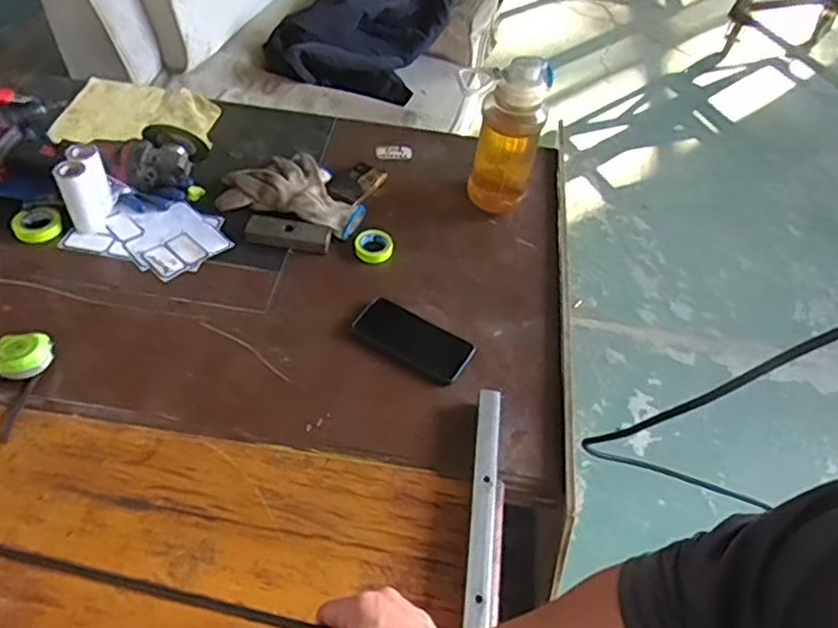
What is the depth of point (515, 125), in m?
0.957
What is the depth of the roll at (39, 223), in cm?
96.1
